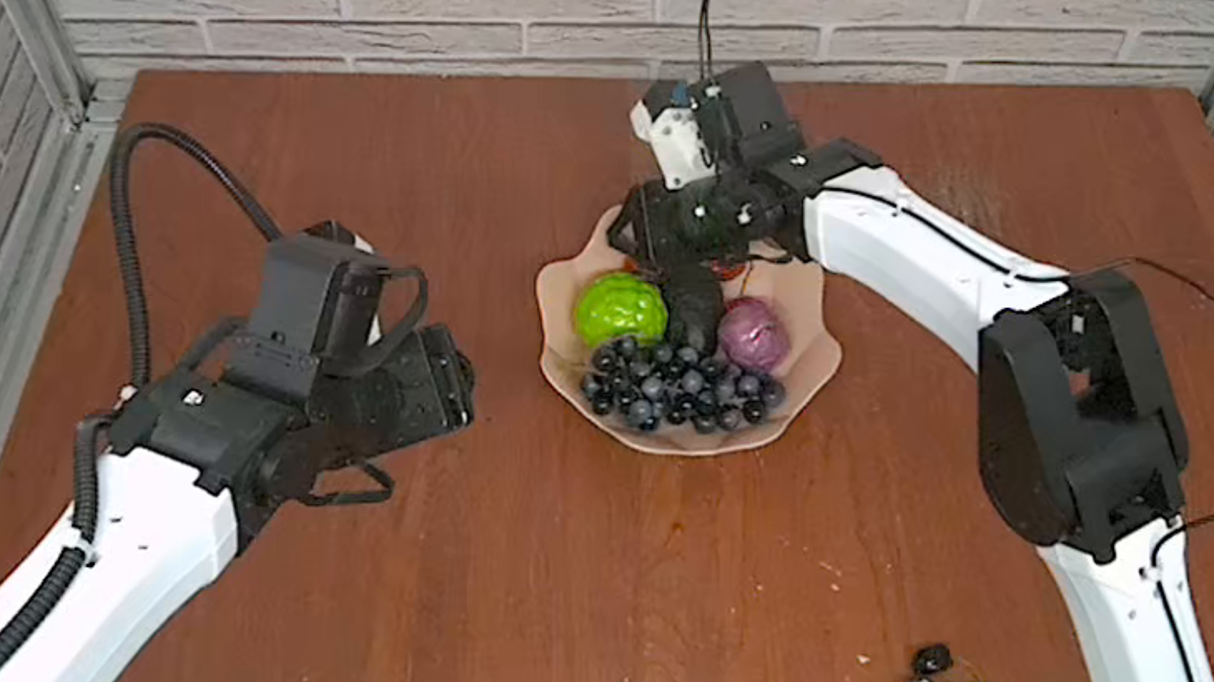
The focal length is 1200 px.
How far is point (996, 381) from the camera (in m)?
0.627
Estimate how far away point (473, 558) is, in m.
0.925
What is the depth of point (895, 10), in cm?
121.7
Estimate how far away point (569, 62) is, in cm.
125.9
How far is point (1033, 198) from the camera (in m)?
1.177
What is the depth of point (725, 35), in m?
1.238
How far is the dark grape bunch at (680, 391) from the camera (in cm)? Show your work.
Actual size ~ 16.2 cm
Opposite edges: (580, 377), (780, 405)
Size in the image = sqrt((780 - 580)**2 + (405 - 377)**2) = 202 px
Depth = focal length * actual size / size in the image = 1200 * 16.2 / 202 = 96.2 cm
